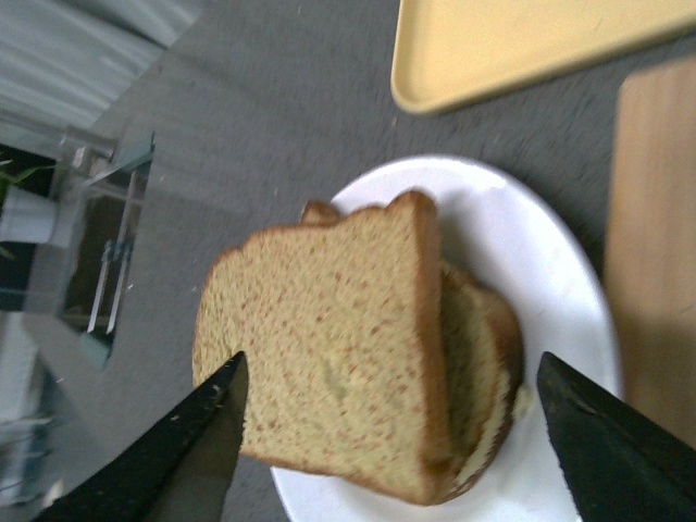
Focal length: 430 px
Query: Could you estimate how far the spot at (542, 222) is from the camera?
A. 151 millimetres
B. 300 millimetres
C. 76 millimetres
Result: A.
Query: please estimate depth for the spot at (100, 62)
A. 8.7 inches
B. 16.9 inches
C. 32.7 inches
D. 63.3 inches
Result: C.
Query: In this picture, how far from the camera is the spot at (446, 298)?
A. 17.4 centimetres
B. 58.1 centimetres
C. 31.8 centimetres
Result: A.
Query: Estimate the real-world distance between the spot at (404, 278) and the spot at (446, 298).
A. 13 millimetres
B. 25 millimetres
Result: B.
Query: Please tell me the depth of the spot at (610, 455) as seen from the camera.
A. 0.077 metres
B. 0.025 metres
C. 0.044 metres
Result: A.
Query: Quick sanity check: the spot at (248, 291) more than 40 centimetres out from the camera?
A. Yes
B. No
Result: B.
